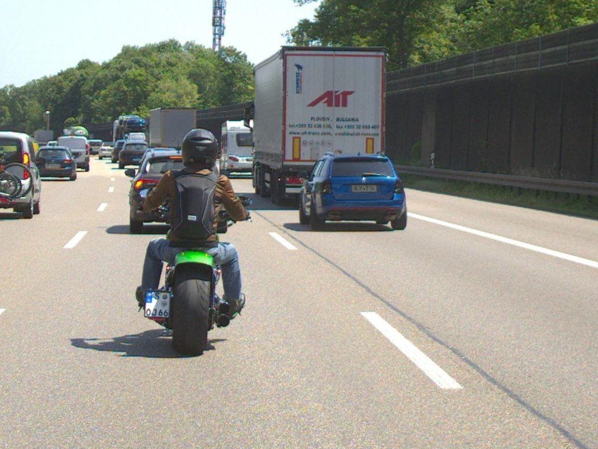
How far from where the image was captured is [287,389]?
1281 centimetres

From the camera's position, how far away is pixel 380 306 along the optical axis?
19.6 m

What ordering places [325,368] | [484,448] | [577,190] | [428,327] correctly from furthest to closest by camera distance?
[577,190]
[428,327]
[325,368]
[484,448]

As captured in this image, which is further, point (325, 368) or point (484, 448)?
point (325, 368)

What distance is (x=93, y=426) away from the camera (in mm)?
10927

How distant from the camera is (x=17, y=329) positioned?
16549mm

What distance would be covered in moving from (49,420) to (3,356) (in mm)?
3414

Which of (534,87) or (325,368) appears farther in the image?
(534,87)

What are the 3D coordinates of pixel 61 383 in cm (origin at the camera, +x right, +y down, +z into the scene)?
(-153, 101, 1292)

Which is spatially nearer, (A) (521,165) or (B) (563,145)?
(B) (563,145)

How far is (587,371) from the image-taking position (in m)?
13.9

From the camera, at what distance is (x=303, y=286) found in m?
22.4

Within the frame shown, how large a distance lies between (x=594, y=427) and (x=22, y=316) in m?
7.96

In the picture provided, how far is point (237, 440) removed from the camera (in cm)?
1052

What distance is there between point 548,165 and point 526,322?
45923 millimetres

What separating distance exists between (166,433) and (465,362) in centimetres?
438

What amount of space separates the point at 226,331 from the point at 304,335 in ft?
7.87

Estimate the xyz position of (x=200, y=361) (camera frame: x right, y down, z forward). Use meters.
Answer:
(-0.68, 0.95, 13.99)

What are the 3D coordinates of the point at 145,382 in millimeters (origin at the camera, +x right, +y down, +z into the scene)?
(-993, 1015, 13048)

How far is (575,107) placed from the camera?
60020mm

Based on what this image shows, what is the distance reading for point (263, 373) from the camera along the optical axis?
45.5 ft

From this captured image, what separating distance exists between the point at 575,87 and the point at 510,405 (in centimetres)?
4859

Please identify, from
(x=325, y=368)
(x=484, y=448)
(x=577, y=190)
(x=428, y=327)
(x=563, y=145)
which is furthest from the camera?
(x=563, y=145)
